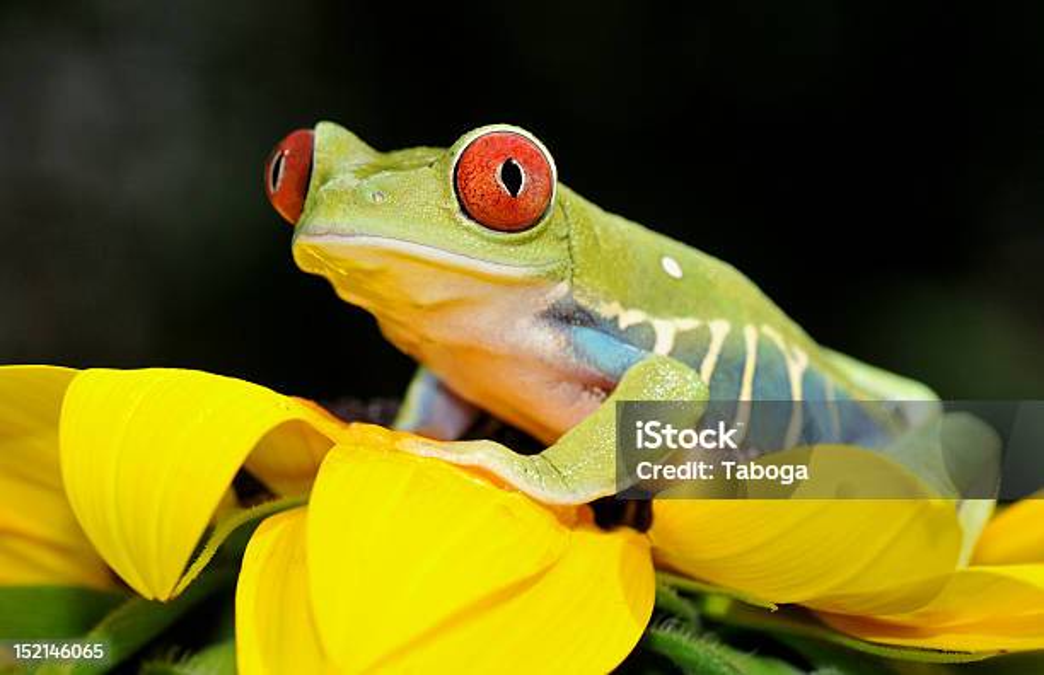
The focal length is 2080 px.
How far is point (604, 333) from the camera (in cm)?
16.9
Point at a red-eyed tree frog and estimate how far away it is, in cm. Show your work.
Location: (541, 302)
Edge pixels: (270, 195), (910, 425)
Span in pixels = √((910 − 270)² + (425 − 195)²) = 680 px
True span ≈ 5.4 cm
Depth = focal length × true span / span in pixels = 2080 × 5.4 / 680 = 16.5 cm
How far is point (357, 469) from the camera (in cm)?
12.5
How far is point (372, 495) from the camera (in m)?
0.12
